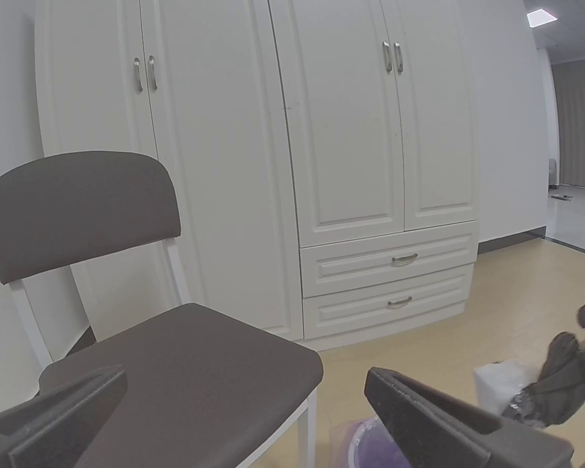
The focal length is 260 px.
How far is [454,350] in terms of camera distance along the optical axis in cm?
92.5

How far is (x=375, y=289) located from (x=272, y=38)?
0.922 meters

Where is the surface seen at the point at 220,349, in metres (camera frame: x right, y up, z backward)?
(-0.113, -0.191, -0.401)

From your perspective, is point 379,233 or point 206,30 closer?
point 206,30

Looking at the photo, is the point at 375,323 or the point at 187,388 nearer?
the point at 187,388

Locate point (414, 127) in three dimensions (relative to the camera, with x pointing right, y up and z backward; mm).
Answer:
(436, 369, -874)

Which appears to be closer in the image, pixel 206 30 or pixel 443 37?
pixel 206 30

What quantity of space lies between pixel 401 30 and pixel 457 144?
1.500ft

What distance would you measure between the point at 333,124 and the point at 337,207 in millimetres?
264

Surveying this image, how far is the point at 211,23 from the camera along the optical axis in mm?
647

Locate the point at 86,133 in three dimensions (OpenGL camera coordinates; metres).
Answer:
(-0.617, 0.322, -0.629)

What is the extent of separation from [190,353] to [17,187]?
1.370 ft

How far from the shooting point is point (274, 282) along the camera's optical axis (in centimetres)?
88.8

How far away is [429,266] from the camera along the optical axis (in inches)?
39.92

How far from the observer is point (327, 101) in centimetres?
78.6

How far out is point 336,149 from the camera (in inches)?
32.68

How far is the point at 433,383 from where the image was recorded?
78.5cm

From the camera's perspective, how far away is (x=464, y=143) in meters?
0.937

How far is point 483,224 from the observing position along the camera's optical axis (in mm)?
1739

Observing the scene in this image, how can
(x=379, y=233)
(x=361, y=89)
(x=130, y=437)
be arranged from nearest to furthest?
(x=130, y=437) → (x=361, y=89) → (x=379, y=233)

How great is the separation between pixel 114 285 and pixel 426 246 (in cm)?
114.0

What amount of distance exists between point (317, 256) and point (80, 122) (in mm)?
882

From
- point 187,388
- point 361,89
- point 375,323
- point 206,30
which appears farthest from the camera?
point 375,323
